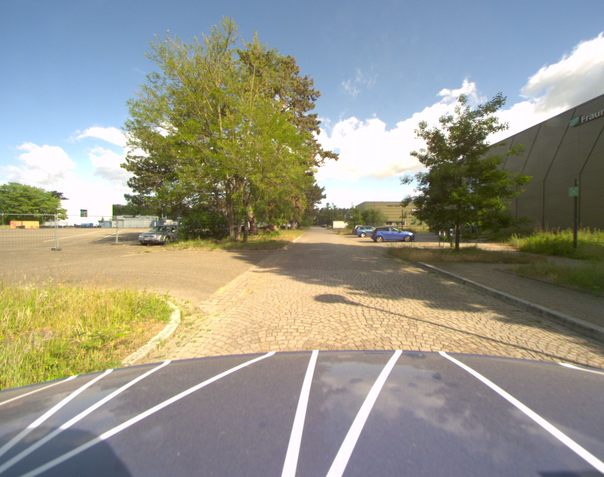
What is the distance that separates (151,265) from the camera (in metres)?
10.1

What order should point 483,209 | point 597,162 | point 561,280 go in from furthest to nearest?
point 597,162 → point 483,209 → point 561,280

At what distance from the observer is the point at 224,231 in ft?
60.7

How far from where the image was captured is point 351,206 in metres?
42.8

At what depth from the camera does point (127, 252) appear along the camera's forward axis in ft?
49.5

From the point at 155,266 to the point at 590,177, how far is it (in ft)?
87.7

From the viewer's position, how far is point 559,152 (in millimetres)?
17813

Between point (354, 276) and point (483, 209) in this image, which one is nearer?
point (354, 276)

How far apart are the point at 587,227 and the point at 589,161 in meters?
4.62

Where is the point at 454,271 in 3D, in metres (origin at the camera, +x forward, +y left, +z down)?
(8.30, -5.29, 1.13)

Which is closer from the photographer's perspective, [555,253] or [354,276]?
[354,276]

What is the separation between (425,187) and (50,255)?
750 inches

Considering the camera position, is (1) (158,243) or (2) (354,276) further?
(1) (158,243)

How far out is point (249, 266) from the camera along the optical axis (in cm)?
1007

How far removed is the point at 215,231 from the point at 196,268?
26.8 ft

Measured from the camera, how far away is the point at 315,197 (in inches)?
1840

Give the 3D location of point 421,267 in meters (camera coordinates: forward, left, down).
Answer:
(9.18, -4.57, 1.11)

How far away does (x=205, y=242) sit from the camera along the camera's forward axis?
16.1 metres

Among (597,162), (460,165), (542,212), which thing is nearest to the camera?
(460,165)

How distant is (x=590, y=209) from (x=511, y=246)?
6.36 metres

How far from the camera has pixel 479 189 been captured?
11435mm

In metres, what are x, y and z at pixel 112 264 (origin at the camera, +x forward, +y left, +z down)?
(10.68, 7.74, 1.04)

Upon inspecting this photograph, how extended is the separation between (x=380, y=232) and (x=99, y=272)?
19.7m
